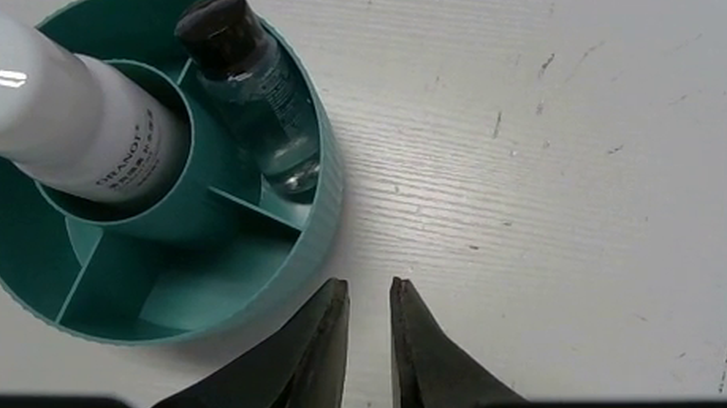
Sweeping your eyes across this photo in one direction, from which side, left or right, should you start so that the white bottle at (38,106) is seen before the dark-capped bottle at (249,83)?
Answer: left
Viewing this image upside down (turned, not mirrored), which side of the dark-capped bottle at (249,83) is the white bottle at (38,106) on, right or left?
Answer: right
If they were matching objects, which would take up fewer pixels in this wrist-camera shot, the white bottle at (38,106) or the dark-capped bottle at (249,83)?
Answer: the dark-capped bottle
